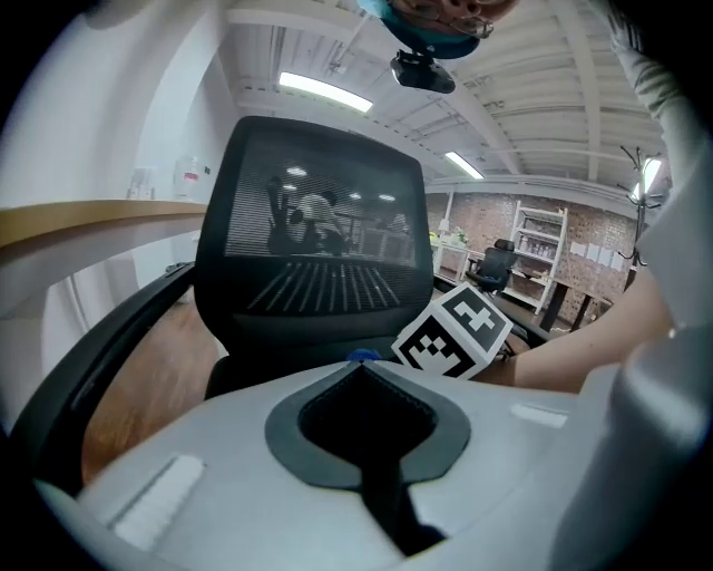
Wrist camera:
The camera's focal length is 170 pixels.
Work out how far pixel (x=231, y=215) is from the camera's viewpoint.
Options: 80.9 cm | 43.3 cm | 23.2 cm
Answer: 23.2 cm
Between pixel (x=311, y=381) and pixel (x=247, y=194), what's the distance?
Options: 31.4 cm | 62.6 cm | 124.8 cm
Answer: 31.4 cm
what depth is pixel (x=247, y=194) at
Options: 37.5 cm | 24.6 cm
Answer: 24.6 cm
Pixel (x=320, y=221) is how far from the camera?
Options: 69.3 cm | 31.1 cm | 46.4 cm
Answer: 31.1 cm
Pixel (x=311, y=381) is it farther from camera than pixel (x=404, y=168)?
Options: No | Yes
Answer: No
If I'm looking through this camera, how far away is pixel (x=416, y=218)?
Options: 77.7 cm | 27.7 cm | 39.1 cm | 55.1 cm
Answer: 39.1 cm
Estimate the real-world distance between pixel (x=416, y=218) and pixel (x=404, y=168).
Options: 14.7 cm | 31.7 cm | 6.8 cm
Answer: 14.7 cm
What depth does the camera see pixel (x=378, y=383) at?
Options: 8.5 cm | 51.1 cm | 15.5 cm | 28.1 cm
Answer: 8.5 cm
